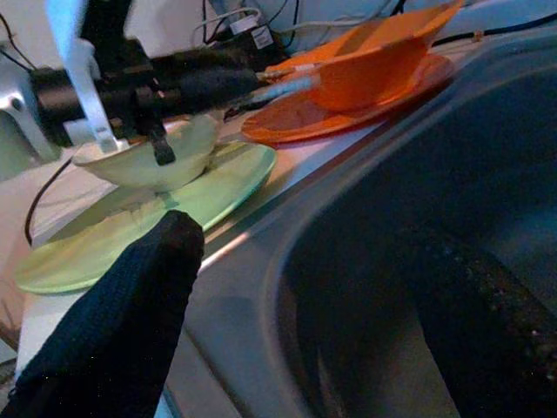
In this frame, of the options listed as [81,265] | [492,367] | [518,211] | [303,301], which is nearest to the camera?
[492,367]

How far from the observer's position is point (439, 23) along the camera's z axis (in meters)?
0.280

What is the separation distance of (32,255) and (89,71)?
18.2cm

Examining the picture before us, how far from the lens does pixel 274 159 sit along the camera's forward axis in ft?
0.873

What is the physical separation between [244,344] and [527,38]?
39.2cm

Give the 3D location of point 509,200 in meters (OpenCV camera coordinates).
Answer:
(0.222, -0.006, 0.338)

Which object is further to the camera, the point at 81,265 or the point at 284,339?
the point at 81,265

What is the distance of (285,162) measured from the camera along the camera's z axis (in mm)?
305

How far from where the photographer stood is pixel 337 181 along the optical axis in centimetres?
24.7

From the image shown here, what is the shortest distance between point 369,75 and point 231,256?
0.202 metres

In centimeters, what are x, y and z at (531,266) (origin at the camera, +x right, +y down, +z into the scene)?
(23.6, 5.6, 32.8)

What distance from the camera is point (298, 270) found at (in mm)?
201

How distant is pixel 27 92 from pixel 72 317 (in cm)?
19.0

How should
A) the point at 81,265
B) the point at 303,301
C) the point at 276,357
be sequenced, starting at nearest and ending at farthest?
the point at 276,357 < the point at 303,301 < the point at 81,265

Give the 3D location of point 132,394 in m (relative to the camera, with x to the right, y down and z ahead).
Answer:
(-0.027, 0.034, 0.063)

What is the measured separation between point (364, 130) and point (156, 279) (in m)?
0.263

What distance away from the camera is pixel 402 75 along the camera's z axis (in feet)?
1.038

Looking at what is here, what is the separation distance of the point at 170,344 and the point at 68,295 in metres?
0.208

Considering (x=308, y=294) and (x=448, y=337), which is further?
(x=308, y=294)

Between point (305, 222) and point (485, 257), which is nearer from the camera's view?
point (485, 257)

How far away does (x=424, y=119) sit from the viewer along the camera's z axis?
0.286m

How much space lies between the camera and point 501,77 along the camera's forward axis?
30.5cm

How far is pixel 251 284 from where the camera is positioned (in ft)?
0.596
